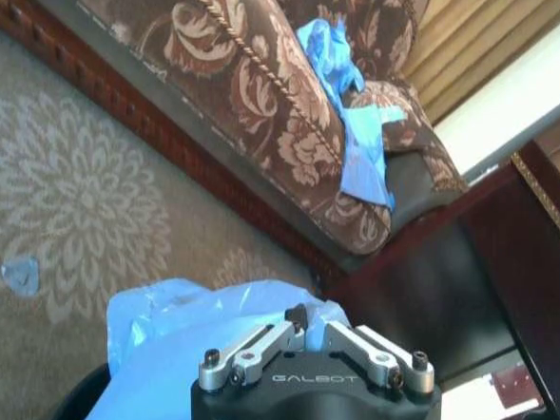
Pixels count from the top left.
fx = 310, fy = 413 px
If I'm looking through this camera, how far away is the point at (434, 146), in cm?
The distance from the camera to the point at (434, 146) is 137.1 cm.

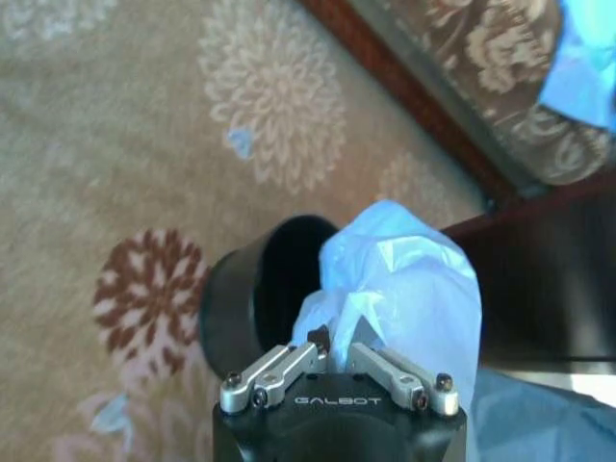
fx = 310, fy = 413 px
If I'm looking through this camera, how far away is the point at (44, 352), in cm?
The distance from the camera to the point at (44, 352) is 47.3 cm.

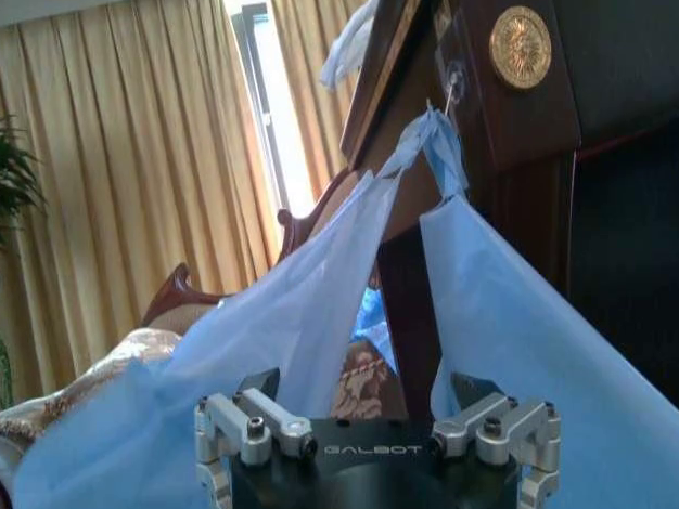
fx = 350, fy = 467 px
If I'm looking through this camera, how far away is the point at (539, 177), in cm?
The distance from the camera to the point at (539, 177) is 25.0 cm.

